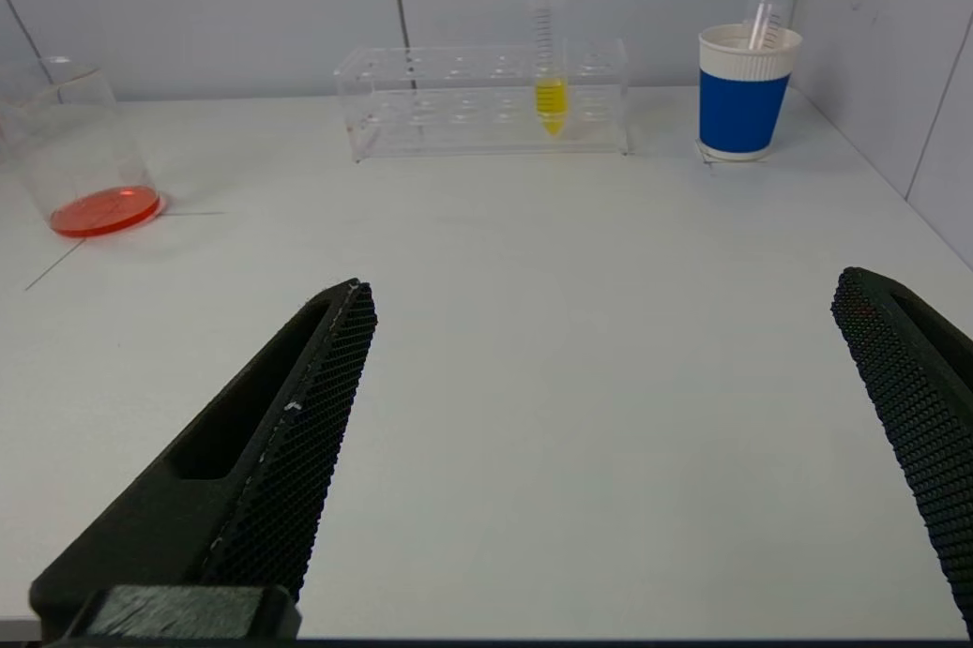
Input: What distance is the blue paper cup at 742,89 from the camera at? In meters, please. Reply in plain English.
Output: I'd say 0.459 m.
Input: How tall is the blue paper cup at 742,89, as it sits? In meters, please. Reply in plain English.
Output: It's 0.088 m tall.
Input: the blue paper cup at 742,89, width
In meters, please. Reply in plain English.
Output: Somewhere near 0.062 m.
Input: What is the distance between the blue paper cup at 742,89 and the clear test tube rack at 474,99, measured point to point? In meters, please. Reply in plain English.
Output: I'd say 0.278 m.
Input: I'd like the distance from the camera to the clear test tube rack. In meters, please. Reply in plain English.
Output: Maybe 0.616 m.
